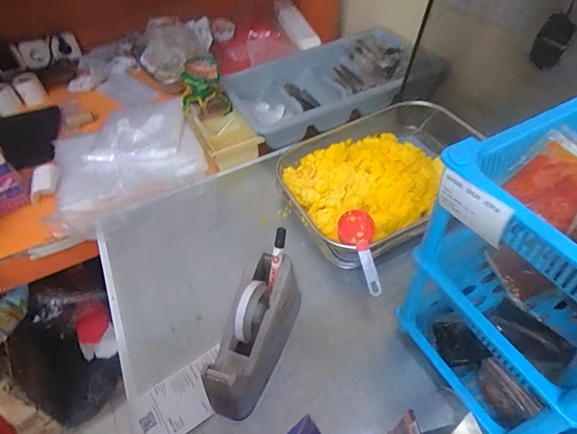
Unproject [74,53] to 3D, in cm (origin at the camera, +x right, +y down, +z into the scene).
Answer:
(-64.6, -49.2, 113.7)

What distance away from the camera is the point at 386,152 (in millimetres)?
720

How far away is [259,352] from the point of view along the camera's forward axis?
0.480 metres

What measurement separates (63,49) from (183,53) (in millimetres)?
382

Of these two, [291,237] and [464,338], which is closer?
[464,338]

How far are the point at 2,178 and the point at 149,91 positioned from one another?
0.447m

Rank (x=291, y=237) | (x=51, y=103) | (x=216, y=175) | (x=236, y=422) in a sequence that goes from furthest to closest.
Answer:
(x=51, y=103), (x=216, y=175), (x=291, y=237), (x=236, y=422)

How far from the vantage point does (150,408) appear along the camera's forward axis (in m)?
0.488

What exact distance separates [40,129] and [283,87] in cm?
65.6

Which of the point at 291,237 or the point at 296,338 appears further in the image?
the point at 291,237

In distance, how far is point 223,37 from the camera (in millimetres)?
1227

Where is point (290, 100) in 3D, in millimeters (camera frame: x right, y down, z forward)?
(4, -281, 908)

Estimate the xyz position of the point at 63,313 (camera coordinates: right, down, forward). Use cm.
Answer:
(-70.8, 30.4, 118.3)

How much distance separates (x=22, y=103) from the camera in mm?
999

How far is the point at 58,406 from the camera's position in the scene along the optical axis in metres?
1.186

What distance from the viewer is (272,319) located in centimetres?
49.4

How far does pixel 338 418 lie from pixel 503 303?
242 millimetres

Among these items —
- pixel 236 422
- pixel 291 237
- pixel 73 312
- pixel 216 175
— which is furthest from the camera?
pixel 73 312

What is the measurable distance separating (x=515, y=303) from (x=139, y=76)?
106.1 cm

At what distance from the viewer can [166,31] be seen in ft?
3.020

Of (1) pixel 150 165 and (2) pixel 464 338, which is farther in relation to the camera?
(1) pixel 150 165

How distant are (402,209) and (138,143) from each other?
0.579 metres

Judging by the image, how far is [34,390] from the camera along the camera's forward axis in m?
1.168
